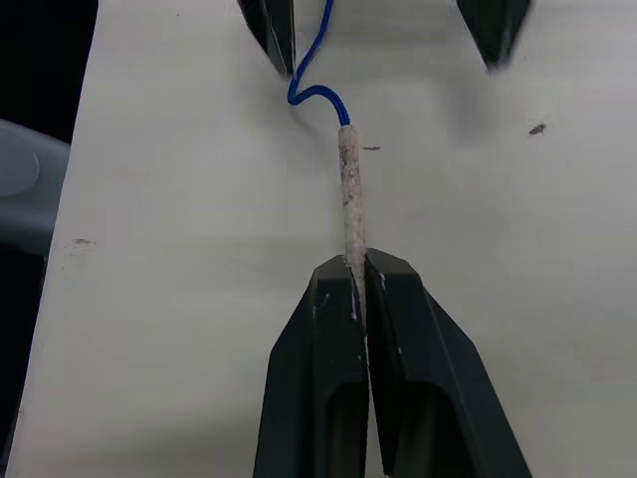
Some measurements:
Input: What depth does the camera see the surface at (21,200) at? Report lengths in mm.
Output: Roughly 275 millimetres from the viewpoint.
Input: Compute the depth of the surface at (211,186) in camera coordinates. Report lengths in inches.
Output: It's roughly 4.9 inches from the lens.
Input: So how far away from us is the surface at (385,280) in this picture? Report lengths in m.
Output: 0.076 metres, roughly.
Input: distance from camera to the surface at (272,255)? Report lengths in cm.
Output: Somewhere near 11.7 centimetres.
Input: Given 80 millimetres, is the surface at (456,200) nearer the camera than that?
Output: No.
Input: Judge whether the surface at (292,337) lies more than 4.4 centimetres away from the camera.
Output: Yes.
